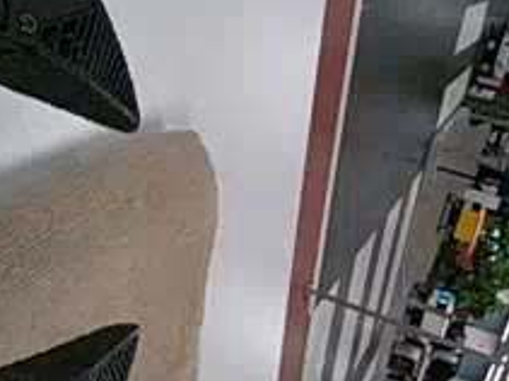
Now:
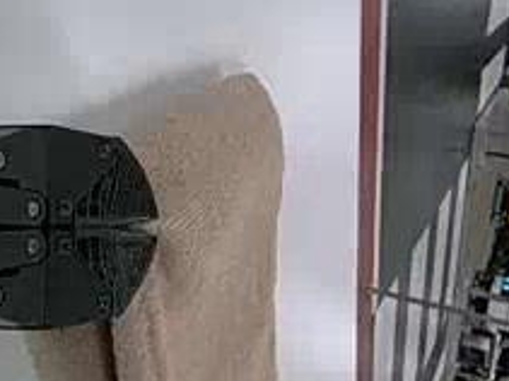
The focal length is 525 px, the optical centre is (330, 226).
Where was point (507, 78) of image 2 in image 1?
[469, 98]
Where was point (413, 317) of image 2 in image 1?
[349, 321]
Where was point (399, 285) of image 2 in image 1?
[338, 288]
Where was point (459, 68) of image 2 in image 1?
[423, 82]
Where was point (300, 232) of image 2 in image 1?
[232, 246]
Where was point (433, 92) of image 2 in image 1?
[395, 103]
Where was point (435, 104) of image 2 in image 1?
[396, 115]
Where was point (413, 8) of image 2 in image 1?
[386, 18]
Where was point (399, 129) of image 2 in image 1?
[357, 134]
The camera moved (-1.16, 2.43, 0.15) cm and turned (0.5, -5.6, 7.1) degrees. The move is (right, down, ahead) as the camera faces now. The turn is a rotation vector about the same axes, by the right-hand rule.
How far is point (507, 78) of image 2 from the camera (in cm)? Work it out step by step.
Match in image 1: (469, 98)
Lens distortion: small
With the camera's turn undone = (469, 98) rotated by (-0.5, 5.6, -7.1) degrees = (508, 79)
Shift in x = 508 - 507 = 1 px, too small to triangulate
Estimated depth ~ 822.0 cm
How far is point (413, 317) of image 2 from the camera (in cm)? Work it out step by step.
Match in image 1: (349, 321)
Lens distortion: small
With the camera's turn undone = (349, 321) rotated by (-0.5, 5.6, -7.1) degrees = (413, 320)
Shift in y = 320 - 317 = 3 px, too small to triangulate
Estimated depth ~ 527.7 cm
